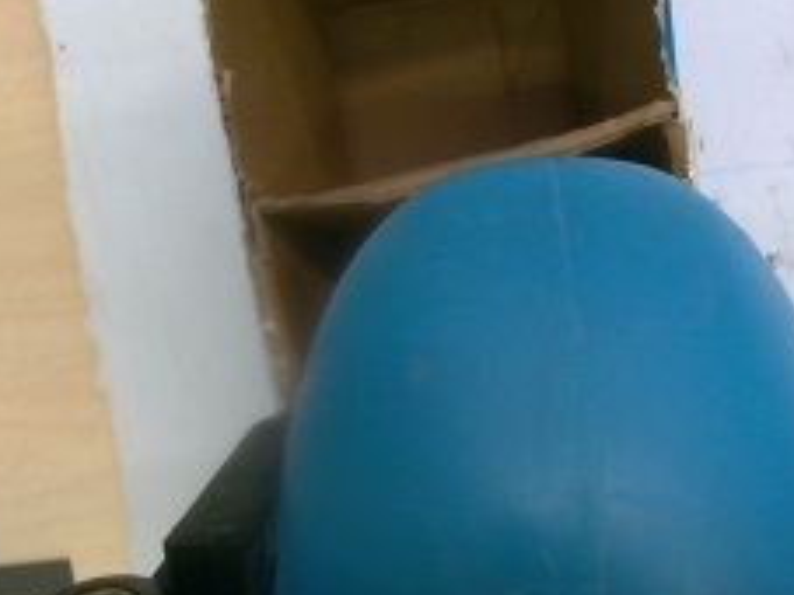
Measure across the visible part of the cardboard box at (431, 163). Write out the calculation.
True size ~ 9.8 cm
Endpoints: (244, 195), (675, 123)
Size in pixels = sqrt((675 - 244)**2 + (195 - 123)**2) = 437 px
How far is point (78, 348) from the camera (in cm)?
36.1
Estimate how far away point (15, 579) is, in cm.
38.6
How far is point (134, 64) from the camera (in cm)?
33.0
